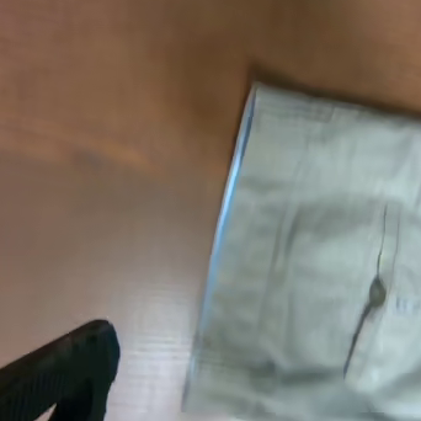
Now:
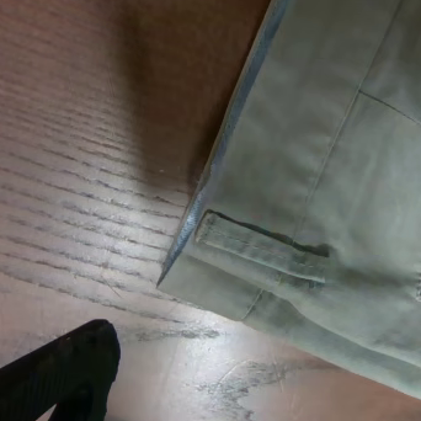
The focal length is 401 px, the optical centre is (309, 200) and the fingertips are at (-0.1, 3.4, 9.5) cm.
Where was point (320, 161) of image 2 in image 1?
[256, 316]
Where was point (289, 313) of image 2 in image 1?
[262, 410]
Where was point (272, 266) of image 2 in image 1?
[239, 384]
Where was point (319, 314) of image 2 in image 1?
[278, 407]
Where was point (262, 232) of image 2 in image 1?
[229, 366]
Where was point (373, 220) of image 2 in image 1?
[296, 341]
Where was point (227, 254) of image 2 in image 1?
[213, 382]
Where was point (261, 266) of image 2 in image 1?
[234, 385]
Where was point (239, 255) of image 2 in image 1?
[219, 382]
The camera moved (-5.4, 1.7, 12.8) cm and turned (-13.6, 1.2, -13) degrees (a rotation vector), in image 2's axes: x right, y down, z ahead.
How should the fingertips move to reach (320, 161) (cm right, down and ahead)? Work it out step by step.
Same point in image 1: (256, 316)
Lens distortion: small
Without the rotation = (256, 316) rotated by (13.6, -1.2, 13) degrees = (236, 204)
Parallax in x = 236 - 320 = -84 px
Pixels from centre = 236 - 309 = -73 px
Depth = (focal length · move right - pixels from centre · move ahead) / parallax = (401 · (-5.4) - (-73) · 12.8) / (-84) = (-2165.4 - (-934.4)) / (-84) = -1231 / (-84) = 14.7 cm
Right of the camera = (x - centre x) · depth / focal length = (320 - 309) · 14.7 / 401 = 0.4 cm
Down from the camera = (y - centre y) · depth / focal length = (161 - 200) · 14.7 / 401 = -1.4 cm
From the fingertips = (right, down, depth) - fingertips = (0.4, -1.4, 14.7) - (-0.1, 3.4, 9.5) = (0.5, -4.8, 5.2) cm
Between the fingers? no
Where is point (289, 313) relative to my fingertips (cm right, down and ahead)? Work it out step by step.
Same point in image 1: (262, 410)
Lens distortion: small
Without the rotation = (262, 410) rotated by (13.6, -1.2, 13) degrees = (226, 286)
Parallax in x = 226 - 289 = -63 px
Pixels from centre = 226 - 309 = -83 px
Depth = (focal length · move right - pixels from centre · move ahead) / parallax = (401 · (-5.4) - (-83) · 12.8) / (-63) = (-2165.4 - (-1062.4)) / (-63) = -1103 / (-63) = 17.5 cm
Right of the camera = (x - centre x) · depth / focal length = (289 - 309) · 17.5 / 401 = -0.9 cm
Down from the camera = (y - centre y) · depth / focal length = (313 - 200) · 17.5 / 401 = 4.9 cm
From the fingertips = (right, down, depth) - fingertips = (-0.9, 4.9, 17.5) - (-0.1, 3.4, 9.5) = (-0.8, 1.5, 8.0) cm
Between the fingers? no
